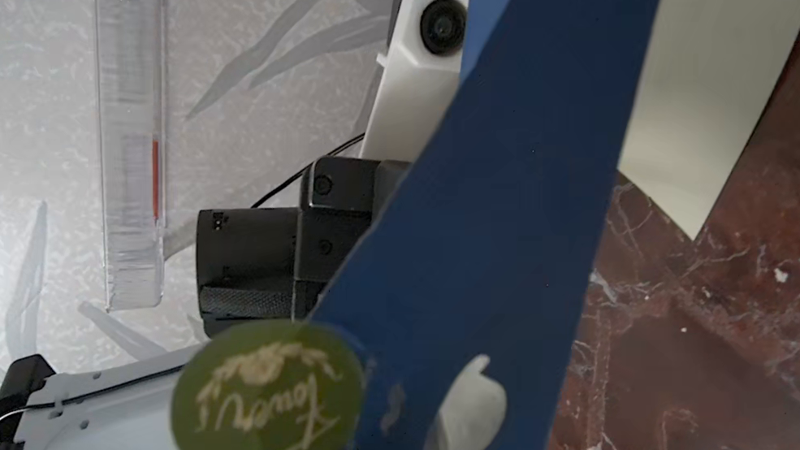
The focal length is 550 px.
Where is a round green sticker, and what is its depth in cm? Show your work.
Position in the image: (269, 391)
Edges: (173, 397), (359, 410)
Size in the image = sqrt((359 - 173)^2 + (410 - 397)^2) = 186 px
Real size ≈ 2.9 cm
Depth = focal length * real size / size in the image = 550 * 2.9 / 186 = 8.6 cm
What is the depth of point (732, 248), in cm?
26.4
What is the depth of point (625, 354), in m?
0.34
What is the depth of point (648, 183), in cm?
32.0
